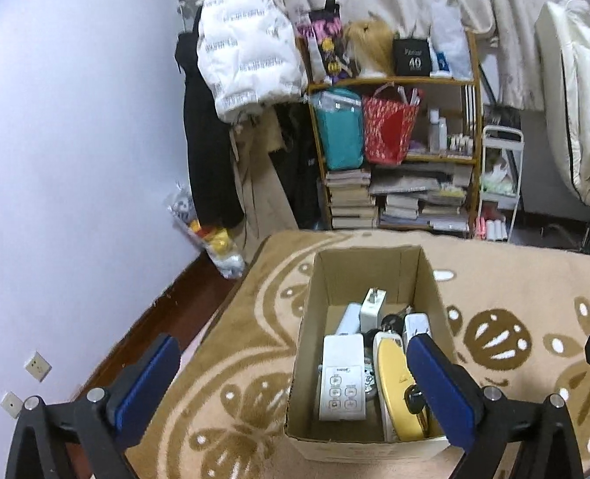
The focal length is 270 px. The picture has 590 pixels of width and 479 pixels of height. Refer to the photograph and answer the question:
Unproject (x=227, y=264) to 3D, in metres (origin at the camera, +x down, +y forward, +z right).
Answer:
(0.113, 1.226, -0.313)

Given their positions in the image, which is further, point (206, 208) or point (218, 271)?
point (218, 271)

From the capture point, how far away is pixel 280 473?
20.9 centimetres

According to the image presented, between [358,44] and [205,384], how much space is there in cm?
117.6

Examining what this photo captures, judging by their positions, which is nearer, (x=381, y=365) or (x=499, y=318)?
(x=381, y=365)

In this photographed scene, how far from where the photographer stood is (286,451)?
233 mm

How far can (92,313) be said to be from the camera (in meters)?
0.79

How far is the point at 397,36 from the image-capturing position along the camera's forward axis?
789 millimetres

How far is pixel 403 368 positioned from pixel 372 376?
0.04 meters

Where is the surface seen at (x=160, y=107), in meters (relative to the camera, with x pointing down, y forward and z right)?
(-0.592, 0.984, -0.586)

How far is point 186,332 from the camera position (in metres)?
1.05

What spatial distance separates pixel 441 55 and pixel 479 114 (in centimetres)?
26.8

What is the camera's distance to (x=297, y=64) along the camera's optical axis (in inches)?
30.09

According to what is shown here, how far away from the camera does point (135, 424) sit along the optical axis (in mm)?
57

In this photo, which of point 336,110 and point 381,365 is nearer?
point 381,365

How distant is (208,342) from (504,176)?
1222 mm

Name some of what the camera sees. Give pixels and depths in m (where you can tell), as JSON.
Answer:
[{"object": "white puffer jacket", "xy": [245, 60], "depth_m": 0.683}, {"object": "cardboard box", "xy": [311, 317]}, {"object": "wooden bookshelf", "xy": [444, 160], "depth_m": 0.932}, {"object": "white remote", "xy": [342, 383], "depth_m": 0.259}, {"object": "white charger", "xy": [372, 307], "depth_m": 0.327}]

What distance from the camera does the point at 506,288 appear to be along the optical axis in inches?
14.09
